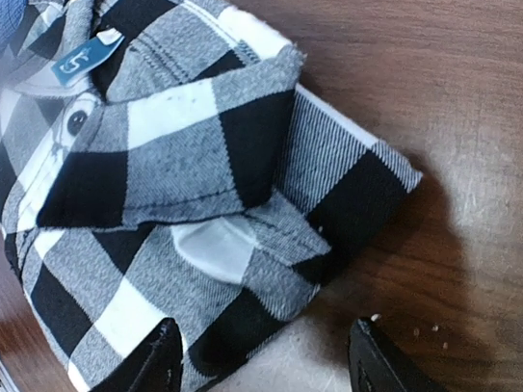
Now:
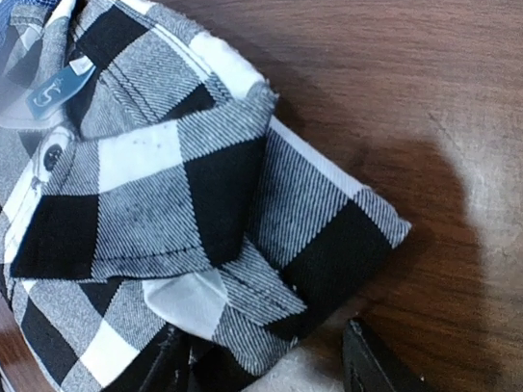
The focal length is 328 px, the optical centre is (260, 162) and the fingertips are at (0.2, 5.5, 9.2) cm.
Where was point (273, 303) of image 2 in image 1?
[300, 244]
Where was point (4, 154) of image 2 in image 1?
[21, 124]
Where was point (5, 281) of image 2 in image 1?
[17, 251]
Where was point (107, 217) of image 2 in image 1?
[137, 169]
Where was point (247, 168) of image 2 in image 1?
[279, 116]
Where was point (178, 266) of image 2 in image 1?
[211, 209]
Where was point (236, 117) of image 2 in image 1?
[269, 73]
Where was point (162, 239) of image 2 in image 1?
[195, 184]
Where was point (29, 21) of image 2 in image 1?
[49, 0]
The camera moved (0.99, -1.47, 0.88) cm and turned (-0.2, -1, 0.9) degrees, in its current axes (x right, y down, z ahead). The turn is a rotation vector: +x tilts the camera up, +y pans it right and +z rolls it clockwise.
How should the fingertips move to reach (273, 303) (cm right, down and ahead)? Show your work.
Same point in image 1: (300, 244)
Lens distortion: too large to triangulate
Estimated depth ≈ 8.1 cm
Right of the camera ≈ 0.4 cm
Down from the camera ≈ 3.7 cm
Offset = (right, down, depth) − fingertips = (0.4, 3.7, 8.1) − (0.2, 5.5, 9.2) = (0.2, -1.8, -1.1) cm
Is that point where the fingertips would close? no
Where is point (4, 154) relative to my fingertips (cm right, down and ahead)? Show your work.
Same point in image 1: (21, 124)
Lens distortion: too large to triangulate
Estimated depth ≈ 14.3 cm
Right of the camera ≈ -14.2 cm
Down from the camera ≈ -0.5 cm
Offset = (right, down, depth) − fingertips = (-14.2, -0.5, 14.3) − (0.2, 5.5, 9.2) = (-14.4, -6.0, 5.1) cm
Is that point where the fingertips would close? no
